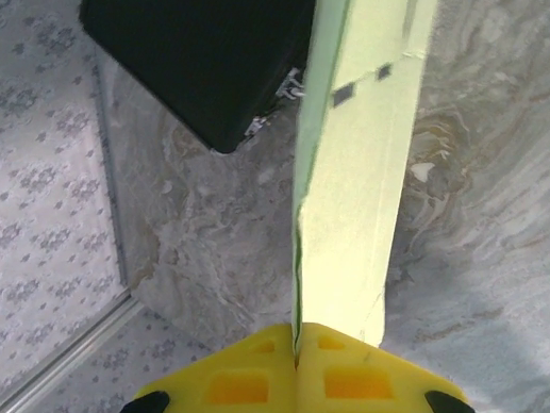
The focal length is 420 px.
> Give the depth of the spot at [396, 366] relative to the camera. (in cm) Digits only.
7.1
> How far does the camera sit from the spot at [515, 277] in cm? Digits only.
37.9
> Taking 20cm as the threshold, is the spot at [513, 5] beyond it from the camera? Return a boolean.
True
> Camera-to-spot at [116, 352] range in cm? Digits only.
80.9
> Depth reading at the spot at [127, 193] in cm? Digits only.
65.6
